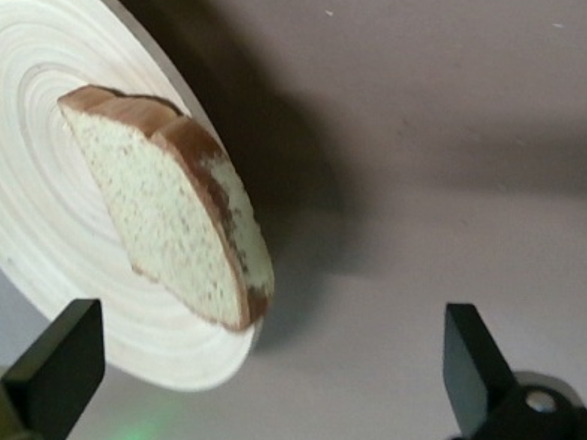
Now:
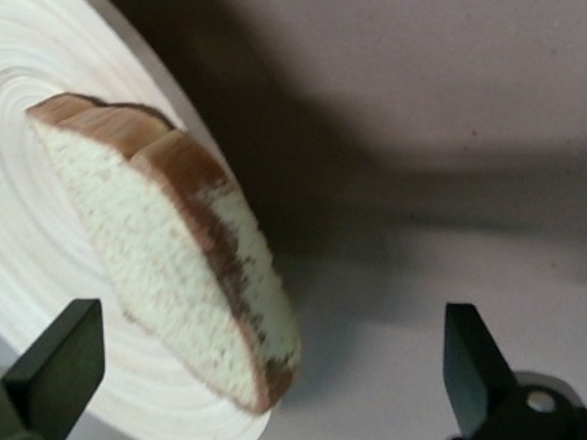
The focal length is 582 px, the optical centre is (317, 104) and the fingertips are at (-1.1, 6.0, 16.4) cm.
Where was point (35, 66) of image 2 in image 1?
[64, 62]
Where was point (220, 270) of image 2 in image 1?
[216, 217]
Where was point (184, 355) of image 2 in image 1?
[184, 294]
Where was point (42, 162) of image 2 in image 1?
[65, 141]
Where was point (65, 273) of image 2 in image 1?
[79, 237]
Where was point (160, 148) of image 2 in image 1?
[173, 129]
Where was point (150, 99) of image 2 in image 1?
[162, 92]
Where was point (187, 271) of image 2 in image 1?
[190, 221]
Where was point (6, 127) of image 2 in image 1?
[34, 112]
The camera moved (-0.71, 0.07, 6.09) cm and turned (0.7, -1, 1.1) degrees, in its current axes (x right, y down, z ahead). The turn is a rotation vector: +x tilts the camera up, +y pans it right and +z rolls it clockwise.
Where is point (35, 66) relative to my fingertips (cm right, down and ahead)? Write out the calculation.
Match in image 1: (64, 62)
Lens distortion: small
Without the rotation = (64, 62) rotated by (-0.7, 1, -1.1) degrees = (75, 74)
Parallax in x = 75 - 35 = 40 px
Pixels from centre = 75 - 317 = -242 px
Depth = (focal length × move right - pixels from centre × move ahead) / parallax = (582 × (-0.71) - (-242) × 6.09) / 40 = (-413.22 - (-1473.78)) / 40 = 1060.56 / 40 = 26.5 cm
Right of the camera ≈ -13.0 cm
Down from the camera ≈ -1.7 cm
Offset = (right, down, depth) - fingertips = (-13.0, -1.7, 26.5) - (-1.1, 6.0, 16.4) = (-11.9, -7.7, 10.1) cm
Would closing now pinch that exact spot? no
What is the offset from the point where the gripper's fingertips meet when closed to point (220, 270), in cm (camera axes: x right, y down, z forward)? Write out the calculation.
Match in image 1: (216, 217)
Lens distortion: small
Without the rotation = (216, 217) rotated by (-0.7, 1, -1.1) degrees = (228, 226)
Parallax in y = 226 - 270 = -44 px
Pixels from centre = 226 - 104 = 122 px
Depth = (focal length × move down - pixels from centre × move ahead) / parallax = (582 × 0.07 - 122 × 6.09) / (-44) = (40.74 - 742.98) / (-44) = -702.24 / (-44) = 16.0 cm
Right of the camera = (x - centre x) × depth / focal length = (220 - 317) × 16.0 / 582 = -2.7 cm
Down from the camera = (y - centre y) × depth / focal length = (270 - 104) × 16.0 / 582 = 4.6 cm
Offset = (right, down, depth) - fingertips = (-2.7, 4.6, 16.0) - (-1.1, 6.0, 16.4) = (-1.6, -1.4, -0.4) cm
Would closing now pinch that exact spot? maybe
